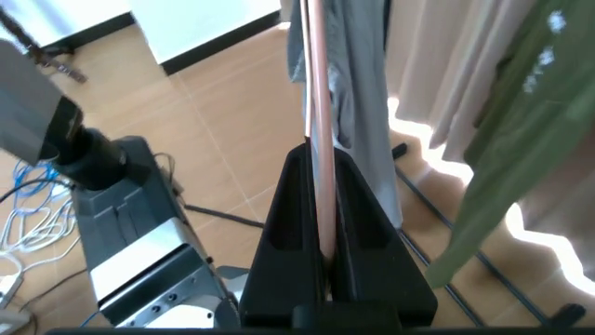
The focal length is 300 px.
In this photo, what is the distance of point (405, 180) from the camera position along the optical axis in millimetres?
1137

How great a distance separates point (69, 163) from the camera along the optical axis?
0.415m

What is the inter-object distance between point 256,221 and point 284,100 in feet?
2.174

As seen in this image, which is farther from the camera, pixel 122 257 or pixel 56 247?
pixel 56 247

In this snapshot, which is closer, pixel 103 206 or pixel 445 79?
pixel 103 206

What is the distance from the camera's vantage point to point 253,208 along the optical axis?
1254 millimetres

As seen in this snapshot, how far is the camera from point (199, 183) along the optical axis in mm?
1382

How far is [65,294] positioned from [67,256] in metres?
0.167

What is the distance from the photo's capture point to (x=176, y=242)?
0.394 meters

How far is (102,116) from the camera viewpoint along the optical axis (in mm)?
1777

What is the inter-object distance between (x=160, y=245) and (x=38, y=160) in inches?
7.14

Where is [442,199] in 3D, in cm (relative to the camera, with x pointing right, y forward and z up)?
(51.6, 108.0, -11.5)

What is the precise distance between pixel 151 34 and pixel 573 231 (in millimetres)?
2083

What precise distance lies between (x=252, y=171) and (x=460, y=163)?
0.847 metres

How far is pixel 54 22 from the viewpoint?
2.110 m

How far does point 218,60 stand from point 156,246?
1.663m

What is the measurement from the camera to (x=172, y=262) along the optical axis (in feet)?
1.244

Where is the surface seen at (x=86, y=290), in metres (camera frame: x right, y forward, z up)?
(-0.823, 1.173, -0.483)

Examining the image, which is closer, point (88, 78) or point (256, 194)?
point (256, 194)

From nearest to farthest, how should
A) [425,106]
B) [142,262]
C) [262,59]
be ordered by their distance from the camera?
[142,262] → [425,106] → [262,59]

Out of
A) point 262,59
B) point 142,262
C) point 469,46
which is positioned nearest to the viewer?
point 142,262

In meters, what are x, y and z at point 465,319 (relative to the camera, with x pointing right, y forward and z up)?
(0.489, 0.876, -0.443)

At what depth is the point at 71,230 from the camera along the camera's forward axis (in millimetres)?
1337
